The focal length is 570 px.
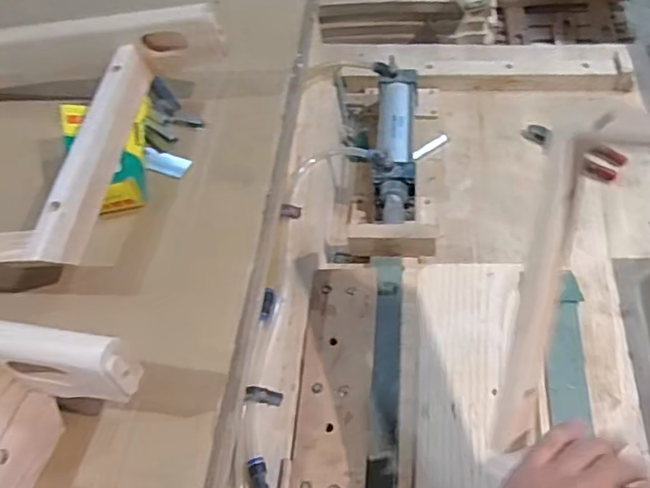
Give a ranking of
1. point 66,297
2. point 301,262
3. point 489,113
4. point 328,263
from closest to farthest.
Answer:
point 66,297 < point 301,262 < point 328,263 < point 489,113

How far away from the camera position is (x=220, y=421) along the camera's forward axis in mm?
539

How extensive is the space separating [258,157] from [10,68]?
1.131ft

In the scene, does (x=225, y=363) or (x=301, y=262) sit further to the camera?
(x=301, y=262)

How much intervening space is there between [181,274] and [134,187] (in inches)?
4.25

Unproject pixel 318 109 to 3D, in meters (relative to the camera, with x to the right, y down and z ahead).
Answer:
(-0.003, -0.197, 0.855)

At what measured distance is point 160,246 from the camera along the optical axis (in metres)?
0.673

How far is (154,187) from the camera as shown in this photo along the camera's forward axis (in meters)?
0.690

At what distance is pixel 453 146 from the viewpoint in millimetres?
878

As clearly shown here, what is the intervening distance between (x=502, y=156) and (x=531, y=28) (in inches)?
46.04

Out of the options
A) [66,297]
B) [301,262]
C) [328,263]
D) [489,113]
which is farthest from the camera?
[489,113]

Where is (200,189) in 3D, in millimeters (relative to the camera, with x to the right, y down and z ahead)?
(-137, -62, 689)

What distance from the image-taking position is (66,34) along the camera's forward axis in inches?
29.13

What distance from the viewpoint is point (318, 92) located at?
863 millimetres

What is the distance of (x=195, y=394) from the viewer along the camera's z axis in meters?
0.545

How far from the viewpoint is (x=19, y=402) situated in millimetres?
519

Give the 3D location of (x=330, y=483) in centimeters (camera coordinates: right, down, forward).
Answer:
(0.8, 24.3, 57.8)

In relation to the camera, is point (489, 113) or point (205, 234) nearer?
point (205, 234)

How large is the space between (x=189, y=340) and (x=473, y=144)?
0.524 metres

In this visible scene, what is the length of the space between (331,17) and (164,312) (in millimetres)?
856

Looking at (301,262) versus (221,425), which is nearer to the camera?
(221,425)

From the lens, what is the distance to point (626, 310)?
0.694m

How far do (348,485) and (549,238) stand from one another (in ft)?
1.070
